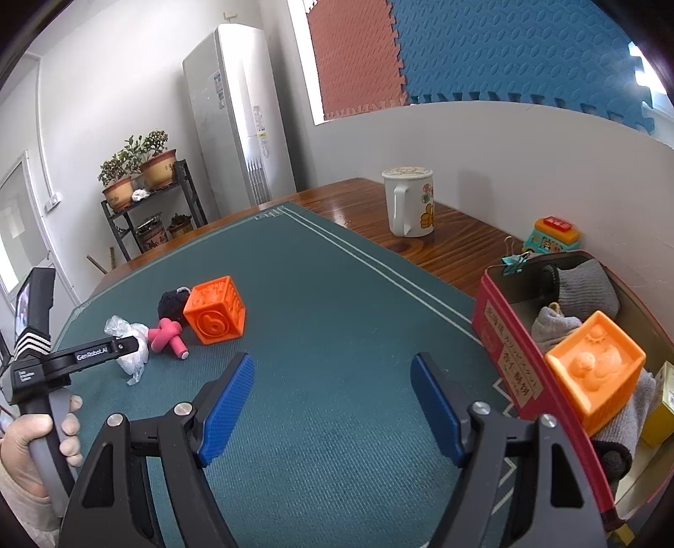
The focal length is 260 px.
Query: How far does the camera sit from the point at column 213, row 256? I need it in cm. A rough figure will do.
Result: Around 48 cm
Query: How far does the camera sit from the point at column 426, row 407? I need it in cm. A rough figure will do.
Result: Around 9 cm
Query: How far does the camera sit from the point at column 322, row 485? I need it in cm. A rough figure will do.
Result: Around 13 cm
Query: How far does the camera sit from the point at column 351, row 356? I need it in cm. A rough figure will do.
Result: Around 22 cm
